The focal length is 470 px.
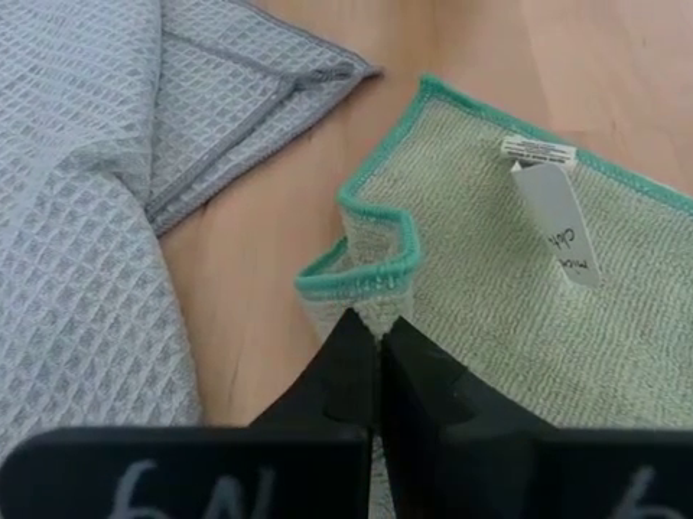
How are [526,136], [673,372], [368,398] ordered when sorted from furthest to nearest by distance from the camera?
[526,136] → [673,372] → [368,398]

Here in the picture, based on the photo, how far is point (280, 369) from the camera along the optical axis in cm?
14.8

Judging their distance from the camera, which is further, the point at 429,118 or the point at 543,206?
the point at 429,118

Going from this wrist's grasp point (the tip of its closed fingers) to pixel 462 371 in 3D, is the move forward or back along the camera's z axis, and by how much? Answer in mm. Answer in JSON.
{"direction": "back", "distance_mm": 32}

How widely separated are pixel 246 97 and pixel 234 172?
4.3cm

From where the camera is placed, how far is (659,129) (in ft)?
0.671

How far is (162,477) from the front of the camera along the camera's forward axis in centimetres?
3.4

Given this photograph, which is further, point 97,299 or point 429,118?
point 429,118

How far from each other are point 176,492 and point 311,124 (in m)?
0.190

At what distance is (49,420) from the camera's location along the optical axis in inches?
5.28

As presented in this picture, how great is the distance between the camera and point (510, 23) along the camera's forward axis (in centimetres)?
24.6

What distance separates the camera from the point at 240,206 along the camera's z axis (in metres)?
0.185

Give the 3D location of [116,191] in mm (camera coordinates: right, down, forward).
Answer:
(-81, -24, 162)

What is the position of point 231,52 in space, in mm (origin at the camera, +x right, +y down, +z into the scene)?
(-57, -102, 229)

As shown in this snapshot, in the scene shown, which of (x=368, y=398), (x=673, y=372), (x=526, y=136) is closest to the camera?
(x=368, y=398)

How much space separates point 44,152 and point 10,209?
0.026 m

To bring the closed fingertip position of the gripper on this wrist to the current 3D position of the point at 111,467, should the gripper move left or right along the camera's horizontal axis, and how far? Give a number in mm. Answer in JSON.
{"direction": "left", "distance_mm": 24}

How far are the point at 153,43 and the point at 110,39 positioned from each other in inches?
0.78

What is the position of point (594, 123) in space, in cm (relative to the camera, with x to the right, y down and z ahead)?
(10.8, -6.0, 20.7)

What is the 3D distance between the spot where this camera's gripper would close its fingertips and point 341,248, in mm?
66

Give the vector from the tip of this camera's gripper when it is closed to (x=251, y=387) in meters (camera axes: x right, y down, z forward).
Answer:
(-0.036, 0.021, 0.036)

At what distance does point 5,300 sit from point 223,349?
0.072 meters

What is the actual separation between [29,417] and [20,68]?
0.177m

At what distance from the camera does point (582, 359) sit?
0.483ft

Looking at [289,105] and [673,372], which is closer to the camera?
[673,372]

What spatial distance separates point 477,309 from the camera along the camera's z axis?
6.14 inches

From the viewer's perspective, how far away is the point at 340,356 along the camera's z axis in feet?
0.267
